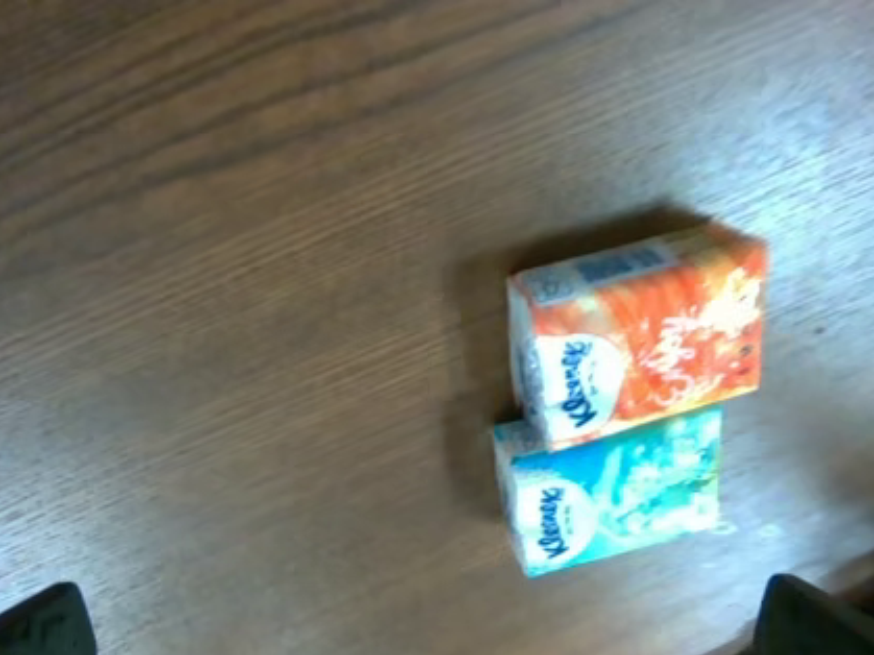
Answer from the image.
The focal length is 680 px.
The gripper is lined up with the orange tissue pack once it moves 61 mm to the right and 2 mm up.
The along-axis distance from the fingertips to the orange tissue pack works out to 113 mm.
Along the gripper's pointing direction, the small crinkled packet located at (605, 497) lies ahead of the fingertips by 115 mm.
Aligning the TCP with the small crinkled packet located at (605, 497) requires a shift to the right.
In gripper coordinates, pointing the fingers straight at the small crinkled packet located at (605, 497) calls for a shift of 60 mm to the right and 64 mm down.
